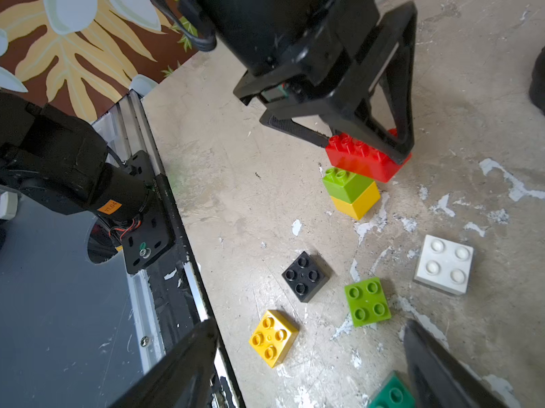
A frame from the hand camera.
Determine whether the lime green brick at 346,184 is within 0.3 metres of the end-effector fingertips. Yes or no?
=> Yes
